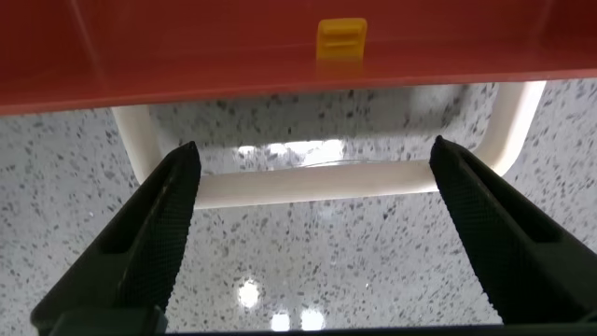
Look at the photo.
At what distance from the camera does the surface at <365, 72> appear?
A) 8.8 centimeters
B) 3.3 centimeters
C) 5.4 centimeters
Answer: A) 8.8 centimeters
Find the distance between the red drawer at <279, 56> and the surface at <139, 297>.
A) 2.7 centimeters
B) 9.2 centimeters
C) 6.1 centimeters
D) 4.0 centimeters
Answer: B) 9.2 centimeters
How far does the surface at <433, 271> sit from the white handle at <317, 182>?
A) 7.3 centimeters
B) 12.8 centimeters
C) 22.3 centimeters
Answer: B) 12.8 centimeters
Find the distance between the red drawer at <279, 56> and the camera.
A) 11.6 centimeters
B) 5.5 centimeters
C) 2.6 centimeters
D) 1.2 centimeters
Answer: A) 11.6 centimeters
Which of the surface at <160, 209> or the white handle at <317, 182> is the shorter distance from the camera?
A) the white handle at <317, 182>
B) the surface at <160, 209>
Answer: B) the surface at <160, 209>
